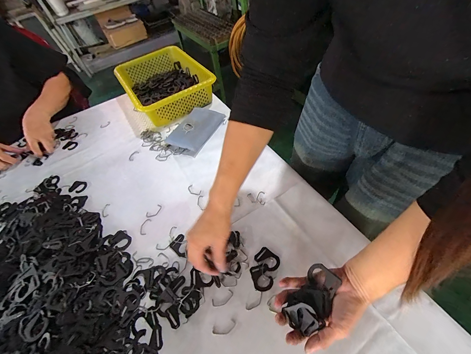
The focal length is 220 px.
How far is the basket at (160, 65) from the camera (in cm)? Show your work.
Endpoints: (136, 109), (210, 72)
Physical size ≈ 29.2 cm
Apparent size = √((210 − 136)² + (109 − 72)²) = 83 px
Distance = focal length × physical size ÷ apparent size = 220 × 29.2 ÷ 83 = 77.4 cm
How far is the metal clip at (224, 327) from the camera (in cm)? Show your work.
Endpoints: (212, 327), (235, 325)
Physical size ≈ 3.7 cm
Apparent size = √((235 − 212)² + (327 − 325)²) = 23 px
Distance = focal length × physical size ÷ apparent size = 220 × 3.7 ÷ 23 = 35.4 cm
